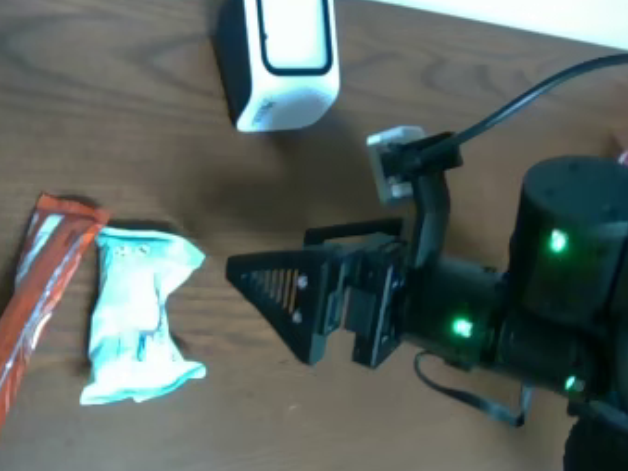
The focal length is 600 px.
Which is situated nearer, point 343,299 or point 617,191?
point 617,191

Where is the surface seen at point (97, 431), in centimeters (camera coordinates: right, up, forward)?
(-14.8, -13.3, 40.1)

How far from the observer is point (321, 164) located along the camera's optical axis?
566 mm

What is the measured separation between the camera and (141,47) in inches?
19.56

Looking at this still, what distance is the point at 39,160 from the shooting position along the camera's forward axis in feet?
1.401

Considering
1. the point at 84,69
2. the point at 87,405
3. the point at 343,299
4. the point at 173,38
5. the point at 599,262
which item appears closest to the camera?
the point at 599,262

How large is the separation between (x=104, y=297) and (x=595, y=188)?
30.1 cm

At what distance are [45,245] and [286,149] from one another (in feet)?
0.775

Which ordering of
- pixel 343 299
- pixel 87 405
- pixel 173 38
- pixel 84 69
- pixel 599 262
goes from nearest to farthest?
pixel 599 262 → pixel 343 299 → pixel 87 405 → pixel 84 69 → pixel 173 38

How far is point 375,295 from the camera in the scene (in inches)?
12.73

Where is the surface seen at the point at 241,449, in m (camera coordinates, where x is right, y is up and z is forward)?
(-0.055, -0.160, 0.452)

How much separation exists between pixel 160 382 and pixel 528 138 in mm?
555

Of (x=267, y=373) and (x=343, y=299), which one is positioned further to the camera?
(x=267, y=373)

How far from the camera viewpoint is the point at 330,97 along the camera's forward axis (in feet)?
1.709

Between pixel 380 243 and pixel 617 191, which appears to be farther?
pixel 380 243

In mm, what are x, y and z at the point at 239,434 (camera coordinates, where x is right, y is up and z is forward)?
(-57, -150, 454)

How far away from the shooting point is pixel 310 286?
12.44 inches

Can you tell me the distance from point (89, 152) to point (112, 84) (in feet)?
0.212

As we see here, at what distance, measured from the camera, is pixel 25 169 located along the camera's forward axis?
420 mm

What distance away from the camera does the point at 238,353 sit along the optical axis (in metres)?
0.471

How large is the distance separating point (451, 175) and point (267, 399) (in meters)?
0.323

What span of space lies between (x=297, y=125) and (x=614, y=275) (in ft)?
1.107

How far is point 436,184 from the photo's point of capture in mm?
338
